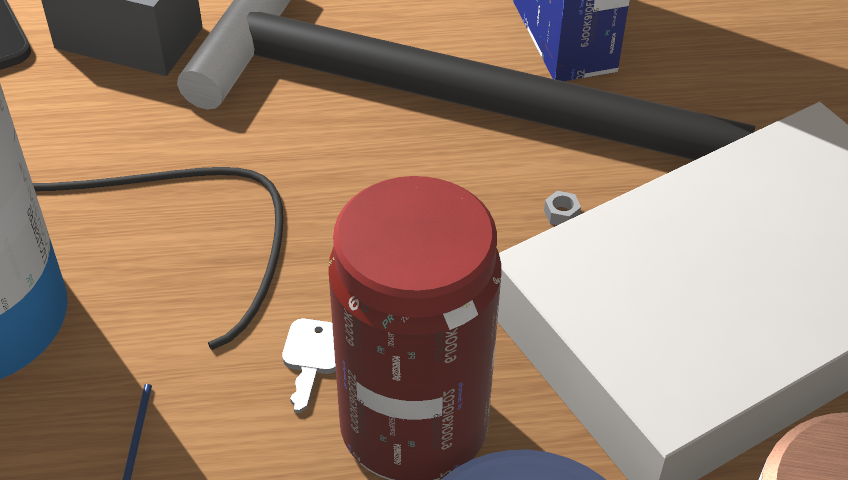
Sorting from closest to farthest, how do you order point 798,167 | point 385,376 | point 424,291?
point 424,291, point 385,376, point 798,167

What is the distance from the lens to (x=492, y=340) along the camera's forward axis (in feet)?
1.606

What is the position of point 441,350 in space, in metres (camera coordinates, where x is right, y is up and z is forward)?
(0.006, -0.041, 0.462)

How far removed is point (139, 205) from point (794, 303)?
1.070 ft

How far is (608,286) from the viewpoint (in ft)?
1.832

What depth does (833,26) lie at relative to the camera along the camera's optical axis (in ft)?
2.444

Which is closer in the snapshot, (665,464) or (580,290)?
(665,464)

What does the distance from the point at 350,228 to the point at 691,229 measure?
0.194m

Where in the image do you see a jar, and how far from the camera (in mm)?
(414,325), 452 mm

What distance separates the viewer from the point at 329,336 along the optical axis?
58.4cm

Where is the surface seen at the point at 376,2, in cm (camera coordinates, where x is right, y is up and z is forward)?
(-2.9, 14.3, 75.6)

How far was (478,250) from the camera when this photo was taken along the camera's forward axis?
1.487 feet

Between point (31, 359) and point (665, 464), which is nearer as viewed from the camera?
point (665, 464)

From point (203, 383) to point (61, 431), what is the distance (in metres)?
0.065

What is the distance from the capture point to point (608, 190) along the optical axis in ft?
2.144

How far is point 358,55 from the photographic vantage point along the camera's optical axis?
0.689 meters

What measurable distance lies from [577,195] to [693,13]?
0.172 metres

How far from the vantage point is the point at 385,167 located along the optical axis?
663mm
